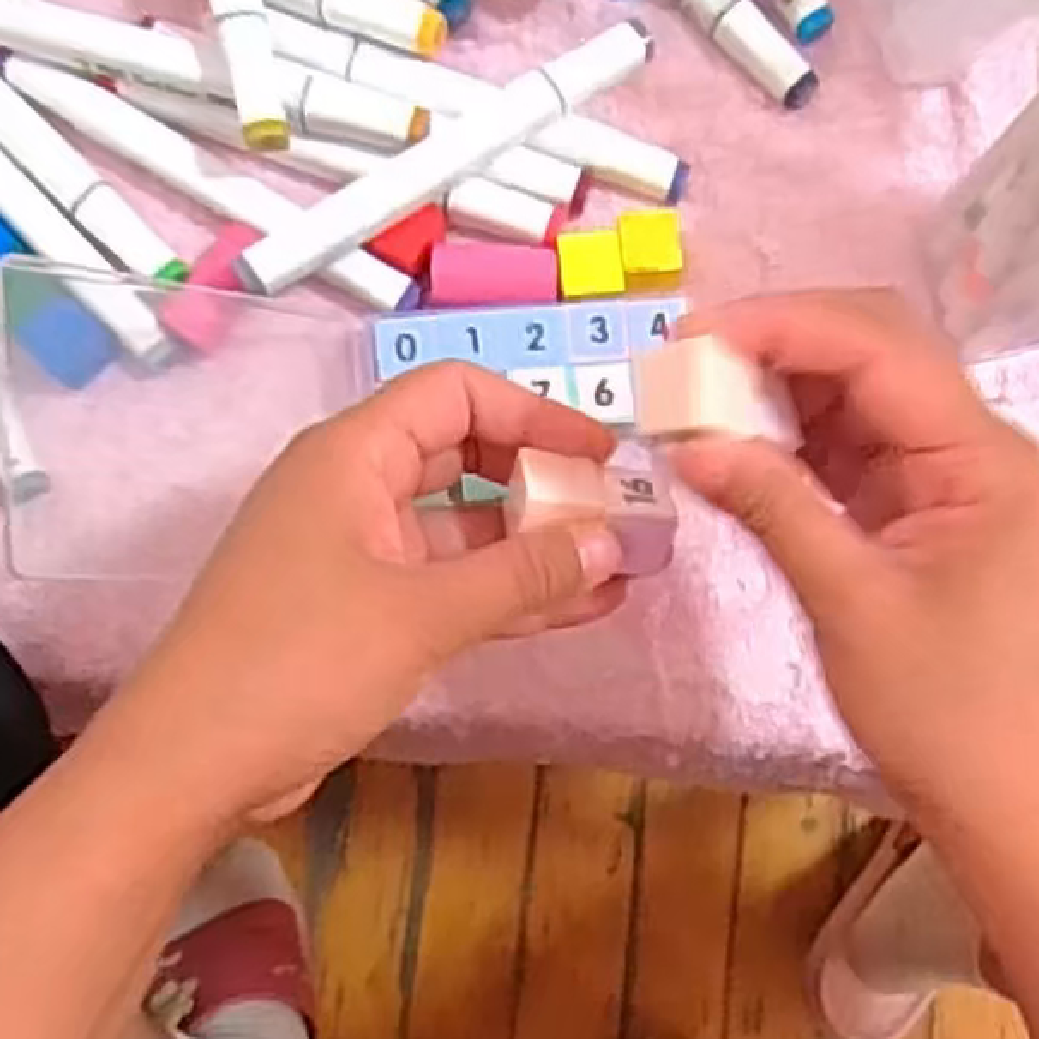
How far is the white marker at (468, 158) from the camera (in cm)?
40.5
